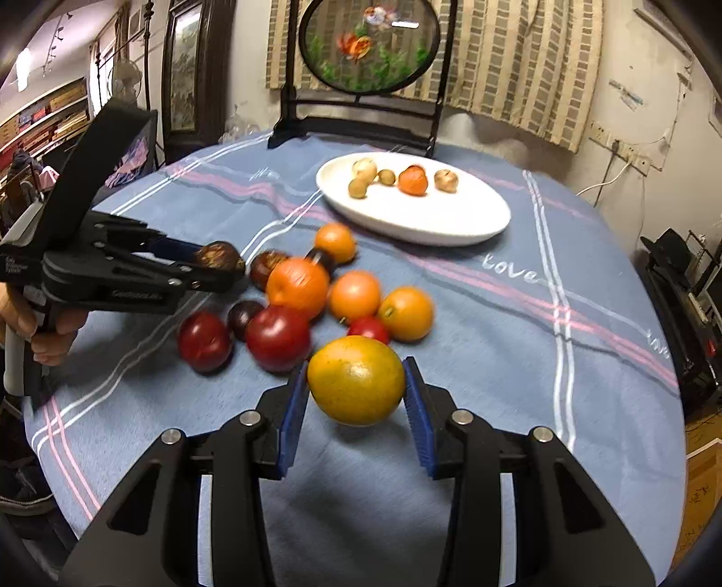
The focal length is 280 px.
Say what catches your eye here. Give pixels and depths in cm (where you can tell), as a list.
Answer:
- round painted screen (361, 50)
- yellow-orange fruit (357, 379): 9.8 cm

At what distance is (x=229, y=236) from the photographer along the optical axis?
10.67 inches

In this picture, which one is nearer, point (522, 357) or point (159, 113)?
point (522, 357)

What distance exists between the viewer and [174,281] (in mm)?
125

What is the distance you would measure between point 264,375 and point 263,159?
1.488 ft

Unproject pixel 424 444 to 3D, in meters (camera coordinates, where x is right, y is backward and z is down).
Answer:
(0.020, -0.073, 0.044)

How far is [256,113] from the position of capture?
127.1 centimetres

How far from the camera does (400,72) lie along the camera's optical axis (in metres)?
0.408

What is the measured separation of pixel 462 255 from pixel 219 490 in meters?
0.289

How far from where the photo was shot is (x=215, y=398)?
15.0 centimetres

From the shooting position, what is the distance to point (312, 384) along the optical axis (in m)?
0.106

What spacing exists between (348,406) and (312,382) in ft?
0.058

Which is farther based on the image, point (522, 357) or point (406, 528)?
point (522, 357)

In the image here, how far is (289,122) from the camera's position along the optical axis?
549 mm

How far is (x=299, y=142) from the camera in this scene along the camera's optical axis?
539 mm

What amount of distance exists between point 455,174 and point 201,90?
1550 millimetres

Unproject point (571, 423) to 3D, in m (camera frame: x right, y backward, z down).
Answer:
(0.160, -0.143, 0.096)

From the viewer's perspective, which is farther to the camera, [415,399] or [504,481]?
[504,481]
